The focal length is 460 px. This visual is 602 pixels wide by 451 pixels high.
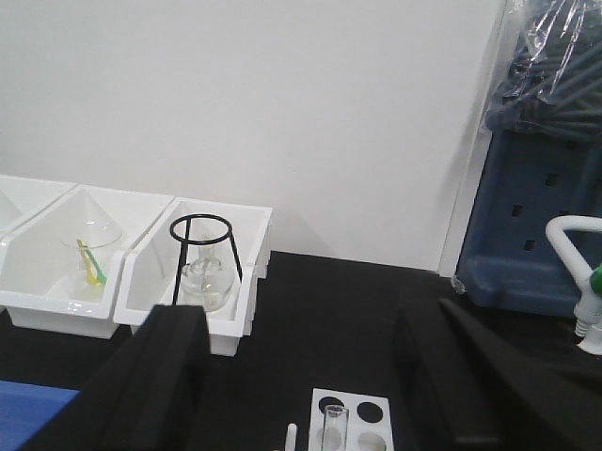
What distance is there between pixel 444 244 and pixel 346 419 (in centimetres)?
45.2

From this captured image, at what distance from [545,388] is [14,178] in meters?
0.844

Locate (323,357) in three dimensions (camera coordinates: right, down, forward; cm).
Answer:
(3.2, 18.6, 59.7)

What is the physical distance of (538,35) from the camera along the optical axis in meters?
0.581

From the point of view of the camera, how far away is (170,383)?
7.9cm

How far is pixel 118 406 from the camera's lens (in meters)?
0.072

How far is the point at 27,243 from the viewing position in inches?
23.95

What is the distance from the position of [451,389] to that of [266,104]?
670 millimetres

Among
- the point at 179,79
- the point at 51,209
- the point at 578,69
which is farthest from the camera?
the point at 179,79

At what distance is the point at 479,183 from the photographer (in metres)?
0.720

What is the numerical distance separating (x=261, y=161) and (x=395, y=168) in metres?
0.215

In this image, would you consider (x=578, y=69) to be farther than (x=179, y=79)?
No

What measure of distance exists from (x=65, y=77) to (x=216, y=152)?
259 mm

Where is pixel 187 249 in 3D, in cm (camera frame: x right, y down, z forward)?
(-14.0, 4.7, 59.3)

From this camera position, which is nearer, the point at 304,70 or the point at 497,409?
the point at 497,409

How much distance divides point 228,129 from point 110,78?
0.195 metres

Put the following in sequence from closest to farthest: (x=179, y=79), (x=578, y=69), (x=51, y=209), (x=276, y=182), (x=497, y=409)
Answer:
(x=497, y=409) < (x=578, y=69) < (x=51, y=209) < (x=179, y=79) < (x=276, y=182)

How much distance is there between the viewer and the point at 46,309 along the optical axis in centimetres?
55.5

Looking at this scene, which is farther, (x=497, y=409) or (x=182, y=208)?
(x=182, y=208)

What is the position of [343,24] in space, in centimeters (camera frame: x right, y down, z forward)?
(6.4, -26.6, 66.0)

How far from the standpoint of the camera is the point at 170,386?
7.8 cm

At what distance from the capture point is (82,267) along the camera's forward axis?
0.644 m

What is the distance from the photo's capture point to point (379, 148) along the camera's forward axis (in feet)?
2.392
